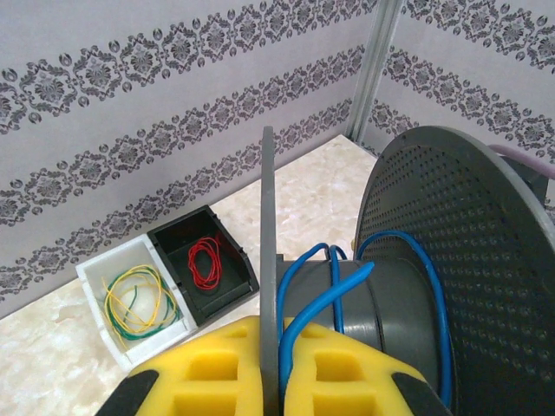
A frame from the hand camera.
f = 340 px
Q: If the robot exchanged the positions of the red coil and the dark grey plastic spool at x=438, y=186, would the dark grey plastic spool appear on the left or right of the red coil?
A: Left
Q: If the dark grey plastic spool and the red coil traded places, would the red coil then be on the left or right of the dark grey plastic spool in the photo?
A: Right
